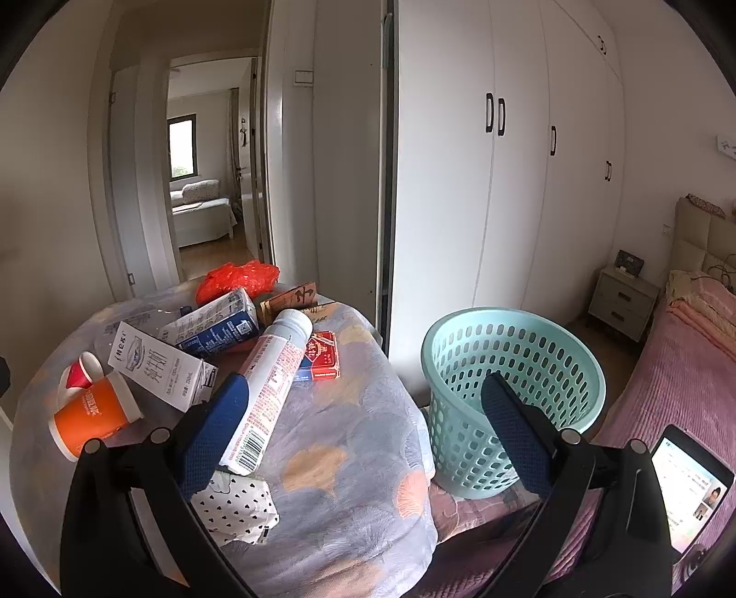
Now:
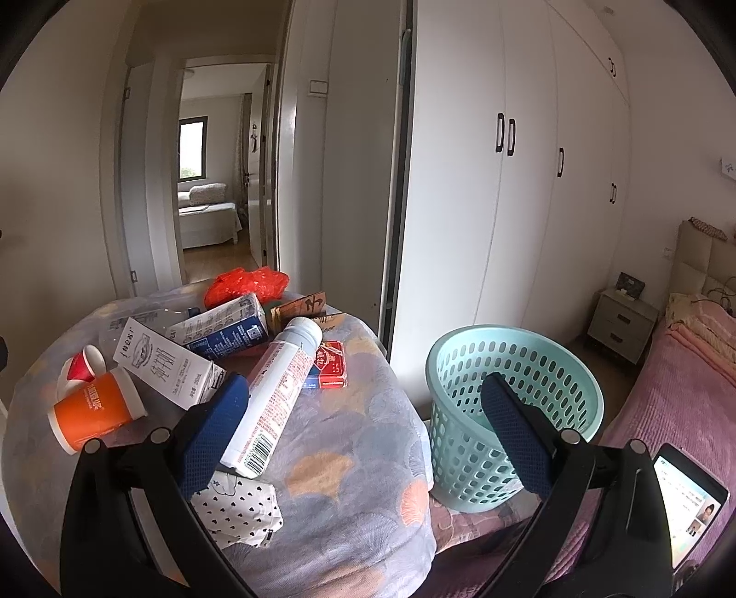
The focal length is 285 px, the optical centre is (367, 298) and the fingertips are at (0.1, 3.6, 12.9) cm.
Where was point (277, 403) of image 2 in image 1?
[267, 398]
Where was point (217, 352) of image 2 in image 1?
[209, 349]
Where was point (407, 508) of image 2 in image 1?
[403, 500]
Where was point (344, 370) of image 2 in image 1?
[337, 361]
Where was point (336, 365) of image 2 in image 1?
[328, 355]
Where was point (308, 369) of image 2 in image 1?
[299, 361]
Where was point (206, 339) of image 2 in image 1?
[197, 337]
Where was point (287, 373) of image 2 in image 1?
[276, 367]
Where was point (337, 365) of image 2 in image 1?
[329, 356]
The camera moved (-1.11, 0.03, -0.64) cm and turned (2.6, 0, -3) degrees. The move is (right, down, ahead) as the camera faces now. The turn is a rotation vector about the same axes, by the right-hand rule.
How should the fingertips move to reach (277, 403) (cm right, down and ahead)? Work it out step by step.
In image 1: (267, 398)
Lens distortion: too large to triangulate
Estimated depth ≈ 20.1 cm
Right of the camera ≈ -6.9 cm
Down from the camera ≈ 8.1 cm
Offset = (right, down, depth) − fingertips = (-6.9, 8.1, 20.1) − (0.1, 3.6, 12.9) = (-7.0, 4.5, 7.2) cm
Would the fingertips close on that exact spot? no
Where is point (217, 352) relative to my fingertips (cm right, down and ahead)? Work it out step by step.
In image 1: (209, 349)
Lens distortion: too large to triangulate
Estimated depth ≈ 27.0 cm
Right of the camera ≈ -16.0 cm
Down from the camera ≈ 5.8 cm
Offset = (right, down, depth) − fingertips = (-16.0, 5.8, 27.0) − (0.1, 3.6, 12.9) = (-16.1, 2.2, 14.1) cm
Would the fingertips close on that exact spot? no
